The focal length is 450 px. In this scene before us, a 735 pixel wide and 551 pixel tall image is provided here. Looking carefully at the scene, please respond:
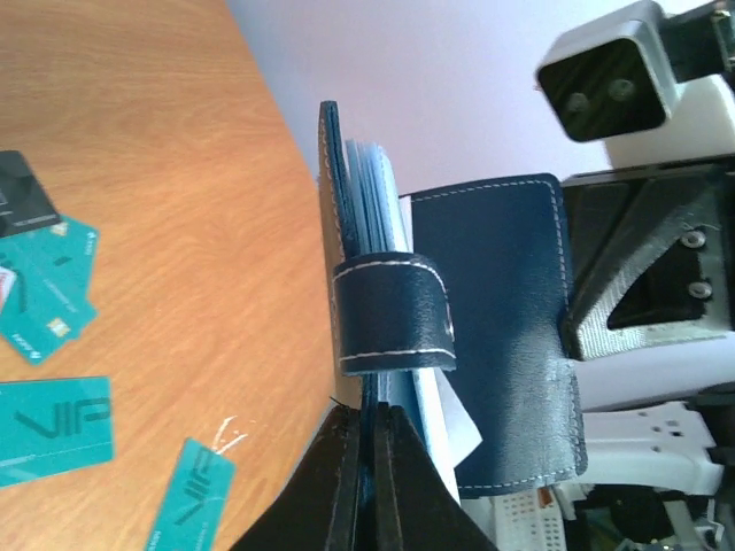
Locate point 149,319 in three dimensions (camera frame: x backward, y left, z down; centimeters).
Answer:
(-34.3, 16.4, 3.6)

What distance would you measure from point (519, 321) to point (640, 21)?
0.368 ft

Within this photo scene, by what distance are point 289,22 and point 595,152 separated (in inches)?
17.74

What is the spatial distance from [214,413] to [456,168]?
1.508 feet

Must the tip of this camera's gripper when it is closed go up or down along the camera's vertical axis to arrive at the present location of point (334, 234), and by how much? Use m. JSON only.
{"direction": "up", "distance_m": 0.042}

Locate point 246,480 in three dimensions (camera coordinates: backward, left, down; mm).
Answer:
(-374, 98, 174)

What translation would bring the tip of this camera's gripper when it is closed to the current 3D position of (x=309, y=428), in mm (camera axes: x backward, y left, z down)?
(-373, 57, 130)

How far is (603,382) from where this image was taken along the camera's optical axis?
70.7 cm

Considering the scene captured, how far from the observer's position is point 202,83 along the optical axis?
0.49 m

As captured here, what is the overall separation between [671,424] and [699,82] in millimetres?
336

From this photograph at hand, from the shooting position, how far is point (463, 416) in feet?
0.47

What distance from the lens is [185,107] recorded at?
0.46m

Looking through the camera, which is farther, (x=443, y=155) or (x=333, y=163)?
(x=443, y=155)

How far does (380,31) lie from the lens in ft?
1.96

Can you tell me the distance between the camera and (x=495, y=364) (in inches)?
5.97

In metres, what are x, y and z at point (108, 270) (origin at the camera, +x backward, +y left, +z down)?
(-0.325, 0.186, -0.001)

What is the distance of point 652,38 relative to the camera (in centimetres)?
15.5

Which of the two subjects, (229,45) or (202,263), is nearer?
(202,263)

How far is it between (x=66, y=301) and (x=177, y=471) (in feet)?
0.46

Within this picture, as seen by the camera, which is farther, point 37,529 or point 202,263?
point 202,263

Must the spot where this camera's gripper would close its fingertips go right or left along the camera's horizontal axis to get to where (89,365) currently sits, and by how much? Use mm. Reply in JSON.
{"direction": "left", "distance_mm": 180}

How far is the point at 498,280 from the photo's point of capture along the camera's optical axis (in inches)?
6.08

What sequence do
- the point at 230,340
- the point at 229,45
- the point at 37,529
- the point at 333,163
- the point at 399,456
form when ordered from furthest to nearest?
the point at 229,45 → the point at 230,340 → the point at 37,529 → the point at 333,163 → the point at 399,456

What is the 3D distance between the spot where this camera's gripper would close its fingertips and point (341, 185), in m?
0.05

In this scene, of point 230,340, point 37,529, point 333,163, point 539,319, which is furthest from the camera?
point 230,340

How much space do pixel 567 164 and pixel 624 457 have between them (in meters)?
0.38

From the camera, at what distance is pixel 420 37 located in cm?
58.7
